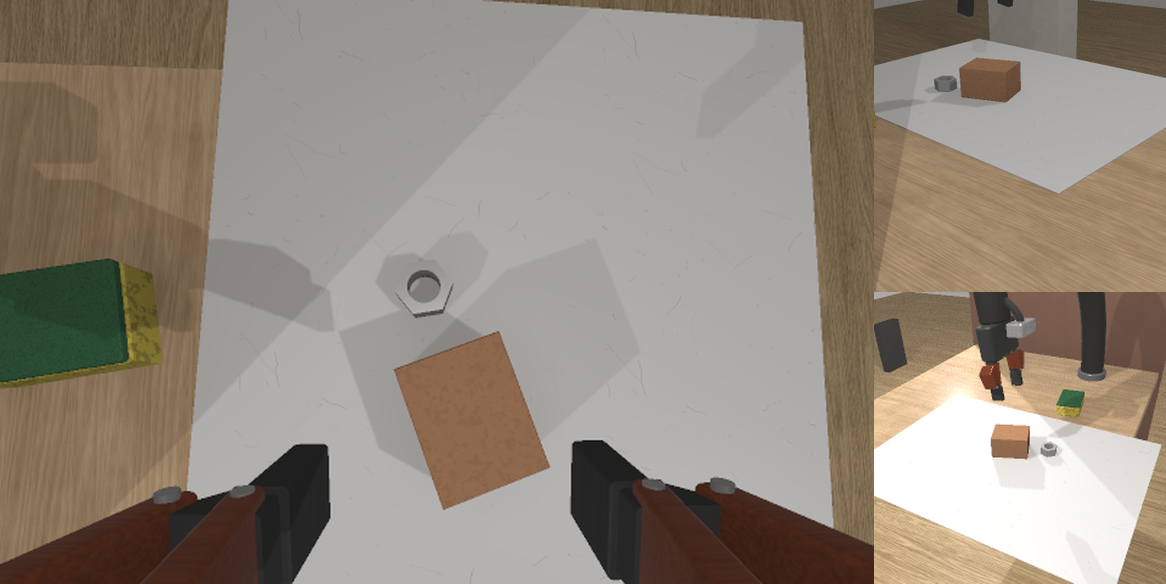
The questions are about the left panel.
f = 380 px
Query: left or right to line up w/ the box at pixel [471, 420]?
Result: right
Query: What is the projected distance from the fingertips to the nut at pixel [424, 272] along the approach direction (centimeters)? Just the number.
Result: 13.8
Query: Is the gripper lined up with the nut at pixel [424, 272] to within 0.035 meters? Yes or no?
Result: no
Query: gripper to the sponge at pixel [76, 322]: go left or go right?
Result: left
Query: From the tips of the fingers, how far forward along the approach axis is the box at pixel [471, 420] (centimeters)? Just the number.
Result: 8.7
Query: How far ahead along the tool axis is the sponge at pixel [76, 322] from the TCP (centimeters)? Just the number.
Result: 11.0
